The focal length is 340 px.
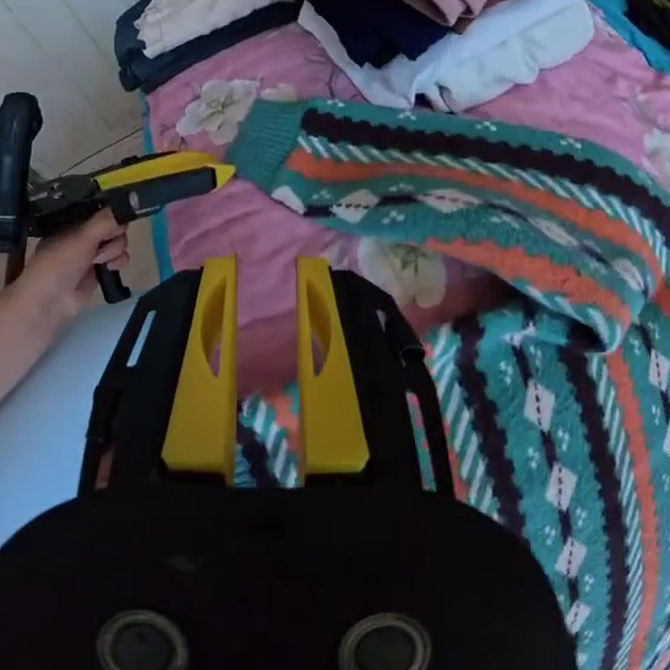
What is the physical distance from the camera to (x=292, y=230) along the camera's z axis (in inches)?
13.20

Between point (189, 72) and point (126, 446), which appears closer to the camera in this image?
point (126, 446)

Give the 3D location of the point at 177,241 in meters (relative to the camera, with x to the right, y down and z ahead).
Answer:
(-0.190, -0.110, 0.366)

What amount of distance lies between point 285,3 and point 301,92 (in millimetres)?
204

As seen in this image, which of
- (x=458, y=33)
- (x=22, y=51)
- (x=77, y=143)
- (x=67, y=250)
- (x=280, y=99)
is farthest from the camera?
(x=77, y=143)

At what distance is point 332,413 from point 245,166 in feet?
1.21

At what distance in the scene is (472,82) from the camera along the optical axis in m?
0.31

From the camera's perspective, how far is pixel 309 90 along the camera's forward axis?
14.01 inches

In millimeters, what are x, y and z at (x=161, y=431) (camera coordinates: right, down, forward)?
(-35, 22, 65)

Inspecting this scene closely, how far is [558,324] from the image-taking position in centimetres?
28.0

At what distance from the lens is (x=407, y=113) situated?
0.32 m

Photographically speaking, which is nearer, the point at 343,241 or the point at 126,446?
the point at 126,446

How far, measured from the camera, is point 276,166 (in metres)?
0.34

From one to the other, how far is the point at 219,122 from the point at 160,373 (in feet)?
1.44

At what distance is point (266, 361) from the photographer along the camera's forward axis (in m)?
0.32

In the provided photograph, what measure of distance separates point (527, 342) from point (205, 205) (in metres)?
0.38

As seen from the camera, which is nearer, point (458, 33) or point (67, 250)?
point (67, 250)

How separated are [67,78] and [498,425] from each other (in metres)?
1.54

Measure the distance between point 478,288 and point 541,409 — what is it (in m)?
0.12

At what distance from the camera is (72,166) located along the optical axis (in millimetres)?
1109

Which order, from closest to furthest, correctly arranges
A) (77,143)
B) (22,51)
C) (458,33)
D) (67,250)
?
(67,250) < (458,33) < (22,51) < (77,143)

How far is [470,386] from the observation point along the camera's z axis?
0.29 metres

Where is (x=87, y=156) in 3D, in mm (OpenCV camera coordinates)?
(-1113, -771, 1098)
